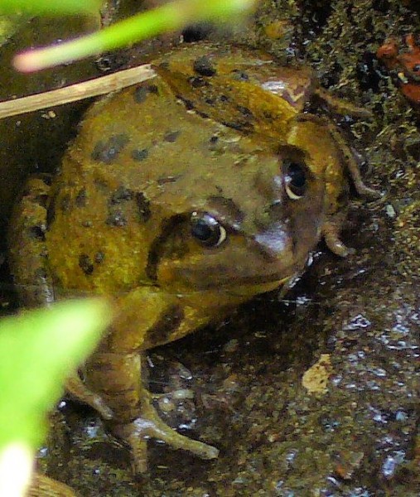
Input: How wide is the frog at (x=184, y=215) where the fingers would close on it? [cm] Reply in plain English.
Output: It measures about 3.7 centimeters.
